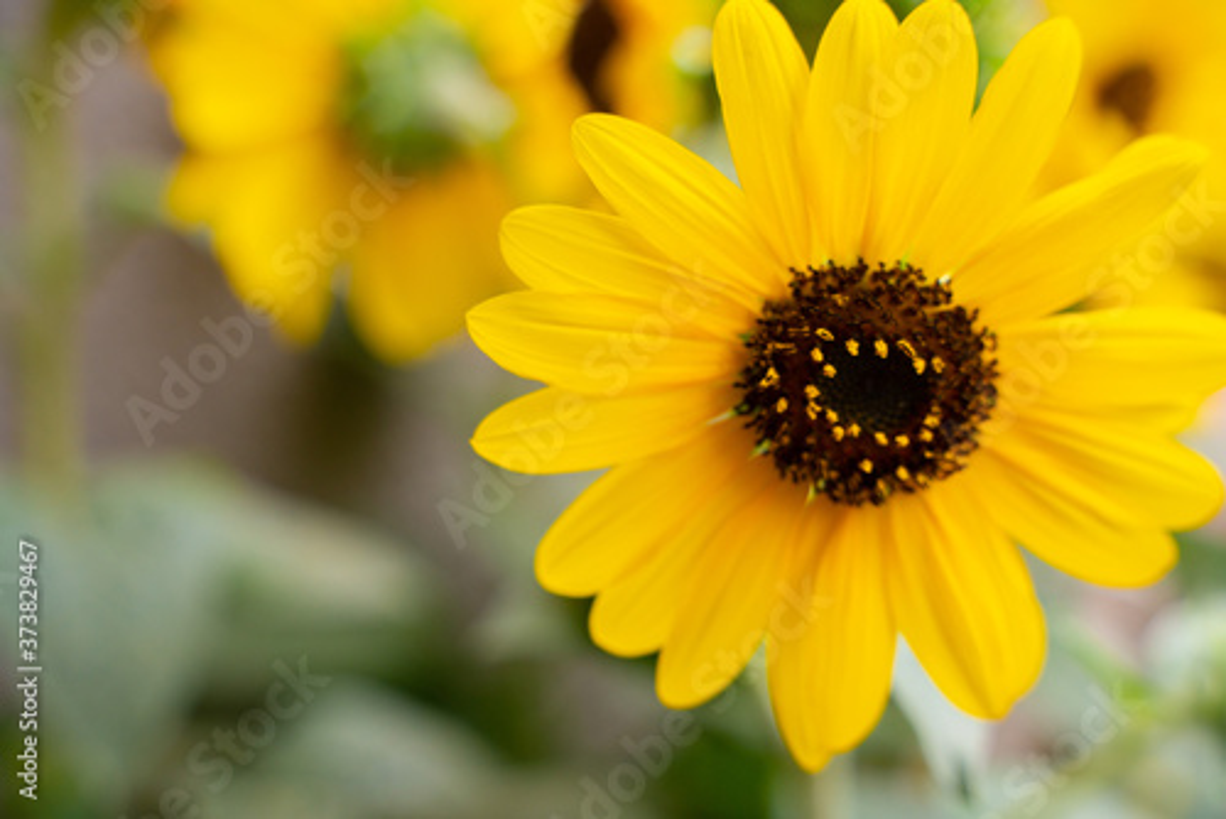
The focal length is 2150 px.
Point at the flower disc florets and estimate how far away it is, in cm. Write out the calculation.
Location: (866, 381)
Opposite edges: (739, 386), (994, 378)
Span in the image = √((994 - 739)² + (386 - 378)²) = 255 px
True span ≈ 2.7 cm
Depth = focal length · true span / span in the image = 2150 · 2.7 / 255 = 22.8 cm
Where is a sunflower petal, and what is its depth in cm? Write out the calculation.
Location: (834, 636)
Opposite edges: (815, 768), (854, 511)
Span in the image = √((854 - 815)² + (768 - 511)²) = 260 px
True span ≈ 2.6 cm
Depth = focal length · true span / span in the image = 2150 · 2.6 / 260 = 21.5 cm
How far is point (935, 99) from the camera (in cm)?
20.1
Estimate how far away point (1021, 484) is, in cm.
21.7
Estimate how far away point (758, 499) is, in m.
0.22
